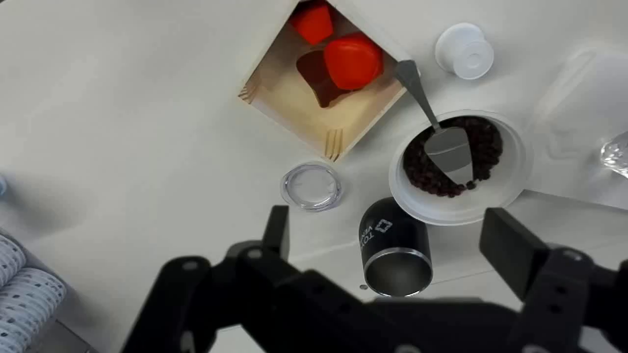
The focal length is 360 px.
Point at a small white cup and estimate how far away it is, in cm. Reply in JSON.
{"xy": [465, 55], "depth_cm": 34.0}
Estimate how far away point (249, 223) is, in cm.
53.9
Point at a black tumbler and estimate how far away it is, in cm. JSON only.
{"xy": [393, 234], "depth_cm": 42.2}
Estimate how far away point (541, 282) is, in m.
0.094
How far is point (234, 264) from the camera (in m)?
0.114
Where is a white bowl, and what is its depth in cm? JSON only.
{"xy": [441, 211], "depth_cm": 45.6}
